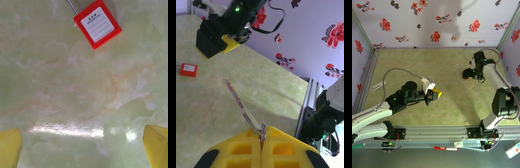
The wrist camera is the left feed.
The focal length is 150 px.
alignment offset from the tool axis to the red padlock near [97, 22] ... 1.9 centimetres to the right, then 5.3 centimetres up.
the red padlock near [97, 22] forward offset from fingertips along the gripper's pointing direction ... 11.2 centimetres.
